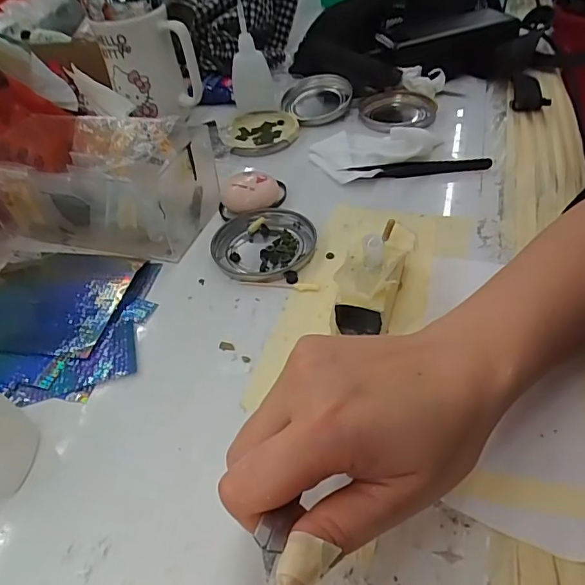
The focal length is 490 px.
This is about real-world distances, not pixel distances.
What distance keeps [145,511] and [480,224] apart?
299 millimetres

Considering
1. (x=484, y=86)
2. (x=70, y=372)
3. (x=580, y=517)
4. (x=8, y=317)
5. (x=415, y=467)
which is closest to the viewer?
(x=415, y=467)

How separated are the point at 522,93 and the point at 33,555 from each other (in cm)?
53.3

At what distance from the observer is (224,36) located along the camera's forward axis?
0.581 meters

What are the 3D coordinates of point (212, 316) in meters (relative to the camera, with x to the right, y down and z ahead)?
(-0.055, 0.017, 0.335)

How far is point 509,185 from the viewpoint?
400 millimetres

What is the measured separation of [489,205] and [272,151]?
213mm

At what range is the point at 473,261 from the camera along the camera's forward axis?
34.4 cm

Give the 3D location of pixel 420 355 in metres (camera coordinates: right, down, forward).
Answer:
(0.053, 0.026, 0.201)

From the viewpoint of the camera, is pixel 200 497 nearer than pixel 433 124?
Yes

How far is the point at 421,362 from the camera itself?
0.649ft

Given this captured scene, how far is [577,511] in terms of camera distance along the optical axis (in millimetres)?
220

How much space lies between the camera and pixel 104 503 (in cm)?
24.5

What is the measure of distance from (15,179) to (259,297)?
0.668 feet

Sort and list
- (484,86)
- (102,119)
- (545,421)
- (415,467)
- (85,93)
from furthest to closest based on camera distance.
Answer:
(484,86), (85,93), (102,119), (545,421), (415,467)

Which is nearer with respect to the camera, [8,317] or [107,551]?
[107,551]

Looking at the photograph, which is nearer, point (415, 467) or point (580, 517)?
point (415, 467)

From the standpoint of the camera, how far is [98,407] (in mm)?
287

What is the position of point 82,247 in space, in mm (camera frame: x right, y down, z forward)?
(-175, -38, 404)

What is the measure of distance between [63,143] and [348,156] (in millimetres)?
266

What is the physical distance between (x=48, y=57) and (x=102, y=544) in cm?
55.0

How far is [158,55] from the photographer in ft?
1.630

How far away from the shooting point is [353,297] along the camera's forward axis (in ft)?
0.923
